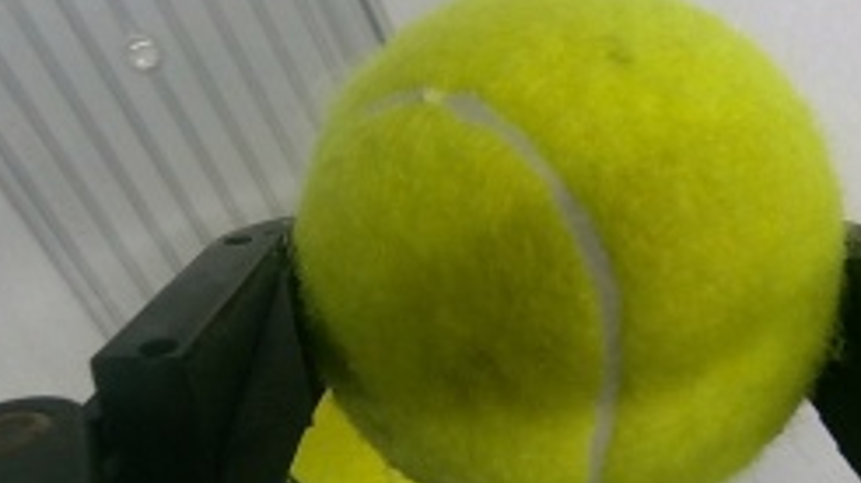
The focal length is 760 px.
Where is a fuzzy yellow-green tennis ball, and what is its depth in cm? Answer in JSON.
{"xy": [568, 232], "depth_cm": 7.9}
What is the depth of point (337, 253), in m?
0.09
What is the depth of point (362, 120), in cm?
8.9
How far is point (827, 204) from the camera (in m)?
0.09
